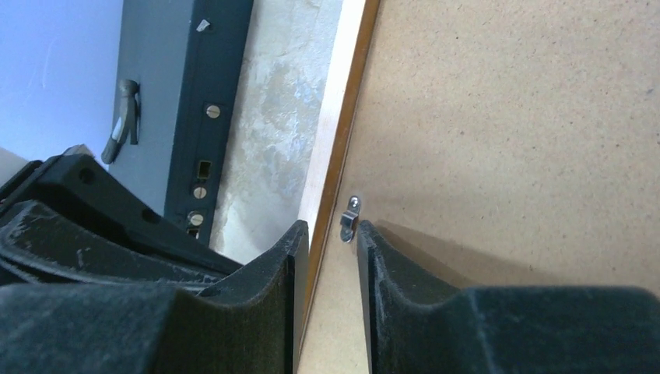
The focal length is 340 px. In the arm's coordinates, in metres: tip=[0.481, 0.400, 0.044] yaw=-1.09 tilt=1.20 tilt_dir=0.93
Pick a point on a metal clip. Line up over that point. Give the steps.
Metal clip: at (349, 216)
Going straight down, the gripper lands at: (351, 227)
Error right in the picture ≈ -0.001 m
Error up in the picture ≈ 0.005 m
Picture right, in the arm's axes = (cos(yaw), sin(yaw)) = (cos(-1.09), sin(-1.09)) = (0.462, -0.887)
Picture up, in the arm's axes = (-sin(yaw), cos(yaw)) = (0.887, 0.462)
Move = error right · picture right + error up · picture up = -0.001 · (0.462, -0.887) + 0.005 · (0.887, 0.462) = (0.004, 0.003) m
Target = tip + move = (0.481, 0.400) + (0.004, 0.003) = (0.485, 0.403) m
Length of the move = √(0.004² + 0.003²) = 0.005 m
Lined up to begin with (within 0.02 m)? 0.005 < 0.02, so yes
